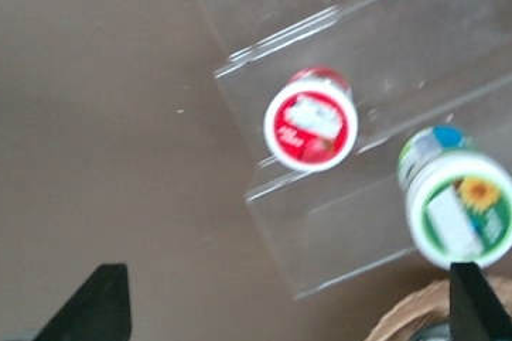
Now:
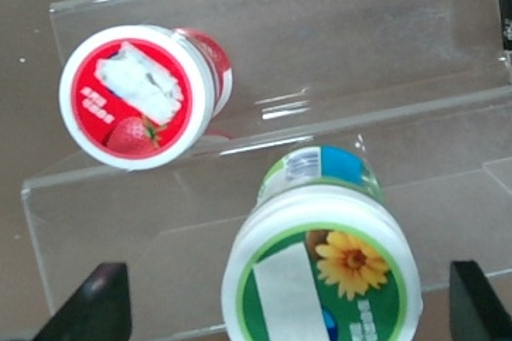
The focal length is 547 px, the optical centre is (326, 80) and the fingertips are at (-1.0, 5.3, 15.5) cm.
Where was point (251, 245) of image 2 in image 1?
[420, 197]
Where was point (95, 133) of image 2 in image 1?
[293, 154]
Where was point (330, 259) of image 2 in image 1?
[465, 193]
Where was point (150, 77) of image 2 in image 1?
[319, 112]
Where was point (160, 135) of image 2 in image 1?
[333, 145]
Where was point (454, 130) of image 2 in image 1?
out of view
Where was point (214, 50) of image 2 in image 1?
[336, 78]
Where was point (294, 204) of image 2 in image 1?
[437, 169]
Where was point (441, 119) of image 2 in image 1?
[505, 89]
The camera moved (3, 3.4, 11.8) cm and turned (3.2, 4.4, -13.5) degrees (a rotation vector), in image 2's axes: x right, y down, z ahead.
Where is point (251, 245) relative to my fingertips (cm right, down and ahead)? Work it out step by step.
Same point in image 1: (420, 197)
Lens distortion: small
Without the rotation = (420, 197) rotated by (-3.2, -4.4, 13.5) degrees = (345, 242)
Shift in x = 345 - 251 = 94 px
Pixels from centre = 345 - 326 = 19 px
Depth = (focal length * move right - pixels from centre * move ahead) / shift = (547 * 3 - 19 * 11.8) / 94 = (1641 - 224.2) / 94 = 1416.8 / 94 = 15.1 cm
Right of the camera = (x - centre x) * depth / focal length = (251 - 326) * 15.1 / 547 = -2.1 cm
Down from the camera = (y - centre y) * depth / focal length = (245 - 80) * 15.1 / 547 = 4.6 cm
From the fingertips = (right, down, depth) - fingertips = (-2.1, 4.6, 15.1) - (-1.0, 5.3, 15.5) = (-1.1, -0.7, -0.4) cm
Would the fingertips close on that exact spot? yes
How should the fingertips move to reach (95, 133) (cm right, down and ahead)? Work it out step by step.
Same point in image 1: (293, 154)
Lens distortion: small
Without the rotation = (293, 154) rotated by (-3.2, -4.4, 13.5) degrees = (230, 171)
Shift in x = 230 - 95 = 135 px
Pixels from centre = 230 - 326 = -96 px
Depth = (focal length * move right - pixels from centre * move ahead) / shift = (547 * 3 - (-96) * 11.8) / 135 = (1641 - (-1132.8)) / 135 = 2773.8 / 135 = 20.5 cm
Right of the camera = (x - centre x) * depth / focal length = (95 - 326) * 20.5 / 547 = -8.7 cm
Down from the camera = (y - centre y) * depth / focal length = (133 - 80) * 20.5 / 547 = 2.0 cm
From the fingertips = (right, down, depth) - fingertips = (-8.7, 2.0, 20.5) - (-1.0, 5.3, 15.5) = (-7.7, -3.3, 5.0) cm
Would the fingertips close on that exact spot? no
